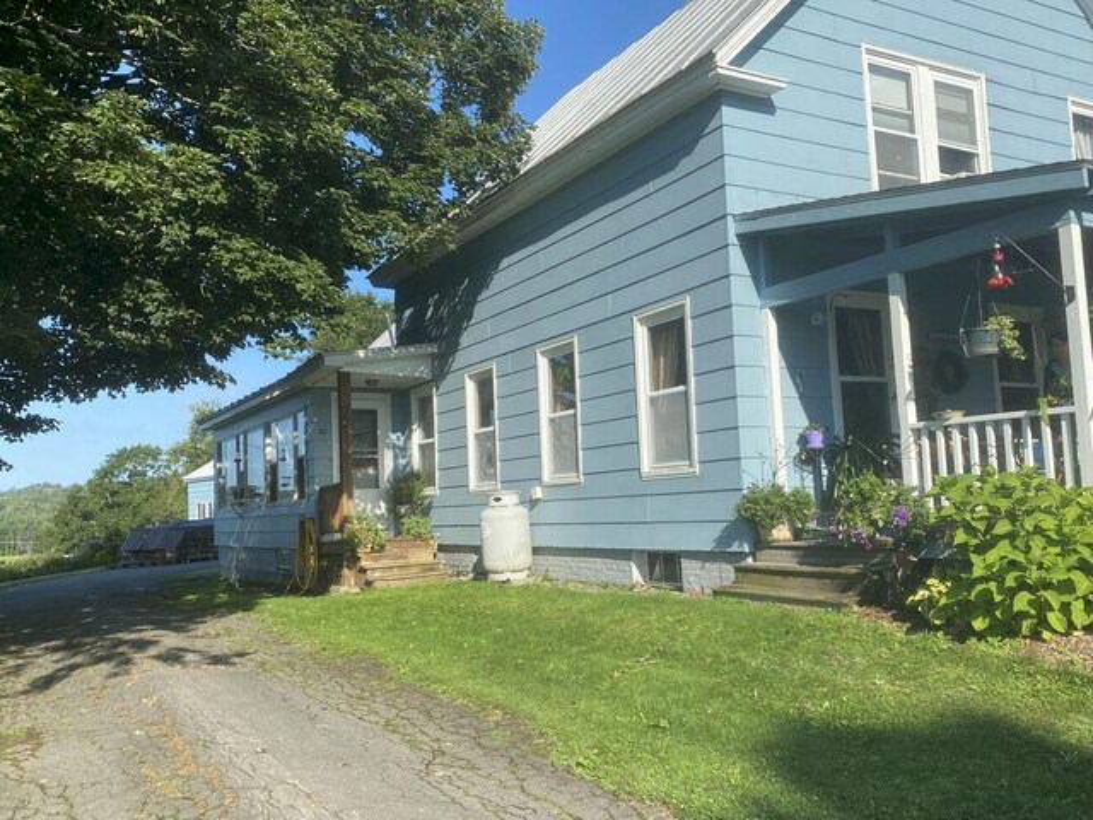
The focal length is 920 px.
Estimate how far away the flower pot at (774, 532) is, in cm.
841.4
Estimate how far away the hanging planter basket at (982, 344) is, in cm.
760.9
